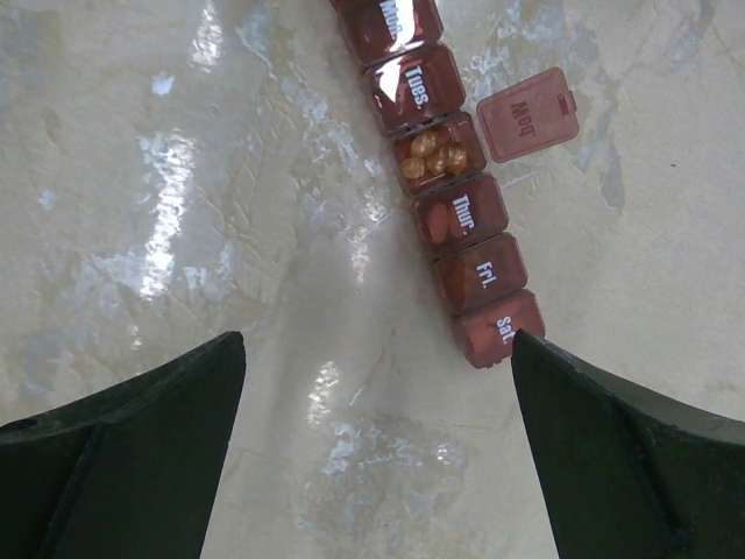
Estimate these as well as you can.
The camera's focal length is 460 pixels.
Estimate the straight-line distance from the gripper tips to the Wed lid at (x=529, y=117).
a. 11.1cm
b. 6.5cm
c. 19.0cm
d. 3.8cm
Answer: a
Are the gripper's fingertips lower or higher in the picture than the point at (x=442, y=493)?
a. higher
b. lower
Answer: a
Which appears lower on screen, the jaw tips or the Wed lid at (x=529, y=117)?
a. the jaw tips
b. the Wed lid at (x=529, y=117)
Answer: a
